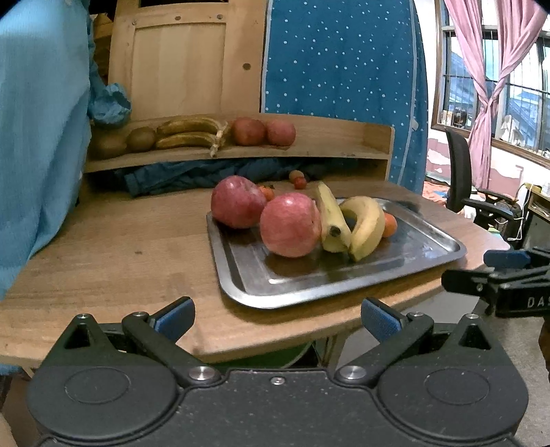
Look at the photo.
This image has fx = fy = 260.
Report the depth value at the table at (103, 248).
25.2cm
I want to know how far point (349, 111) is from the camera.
61.3cm
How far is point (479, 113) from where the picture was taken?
184.9cm
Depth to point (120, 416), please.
3.7cm
